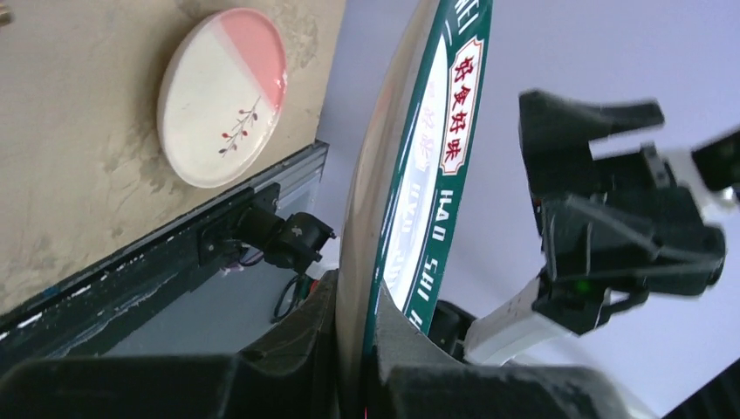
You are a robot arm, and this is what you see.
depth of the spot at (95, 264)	0.38m
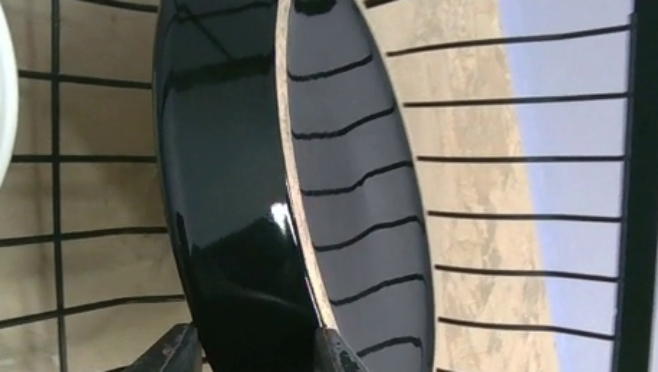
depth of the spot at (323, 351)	0.12m
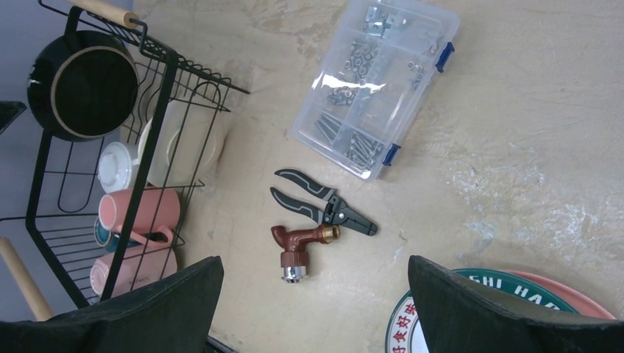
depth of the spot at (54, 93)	0.50m
